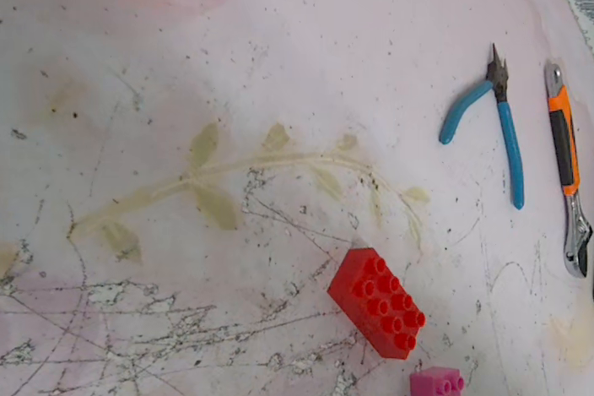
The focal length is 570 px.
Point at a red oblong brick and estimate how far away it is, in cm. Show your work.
Location: (379, 300)
Edges: (342, 260), (414, 346)
Size in the image = √((414 − 342)² + (346 − 260)²) = 112 px
Actual size ≈ 6.8 cm
Depth = focal length × actual size / size in the image = 570 × 6.8 / 112 = 34.6 cm
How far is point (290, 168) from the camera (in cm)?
31.2
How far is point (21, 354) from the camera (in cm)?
21.0
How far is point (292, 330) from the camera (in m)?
0.308
